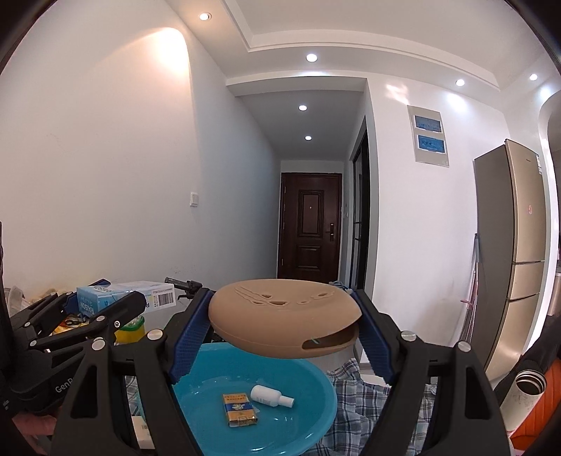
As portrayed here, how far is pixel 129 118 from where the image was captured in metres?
0.725

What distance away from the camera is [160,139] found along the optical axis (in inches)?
38.43

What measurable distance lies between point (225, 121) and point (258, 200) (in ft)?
4.301

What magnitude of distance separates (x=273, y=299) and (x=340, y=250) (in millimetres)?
4044

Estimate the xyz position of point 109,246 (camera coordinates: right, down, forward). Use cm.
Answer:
(-73.6, 5.3, 72.3)

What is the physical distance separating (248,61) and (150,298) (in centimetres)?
192.0

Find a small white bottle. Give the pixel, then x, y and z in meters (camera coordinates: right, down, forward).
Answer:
(270, 395), at (-0.017, 0.330, 0.352)

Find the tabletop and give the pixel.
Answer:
(368,396)

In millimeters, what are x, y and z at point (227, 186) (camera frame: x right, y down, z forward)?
(-474, -439, 1903)

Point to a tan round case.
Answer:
[284, 315]

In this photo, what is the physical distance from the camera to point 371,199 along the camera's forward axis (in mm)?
1627

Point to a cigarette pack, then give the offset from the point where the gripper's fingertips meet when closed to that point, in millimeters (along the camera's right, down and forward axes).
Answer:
(239, 409), offset (-77, 300, 179)

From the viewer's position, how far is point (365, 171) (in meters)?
2.231

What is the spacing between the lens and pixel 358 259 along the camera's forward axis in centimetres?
254.2

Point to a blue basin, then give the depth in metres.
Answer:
(315, 392), 0.320 metres

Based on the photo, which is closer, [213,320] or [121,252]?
[213,320]

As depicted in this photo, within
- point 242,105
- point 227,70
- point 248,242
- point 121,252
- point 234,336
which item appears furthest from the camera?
point 248,242

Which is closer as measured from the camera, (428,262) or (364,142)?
(428,262)

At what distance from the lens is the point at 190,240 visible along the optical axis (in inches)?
54.95

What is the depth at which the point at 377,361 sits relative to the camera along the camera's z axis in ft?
0.232

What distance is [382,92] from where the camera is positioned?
4.377ft

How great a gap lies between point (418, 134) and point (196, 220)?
180.8 cm
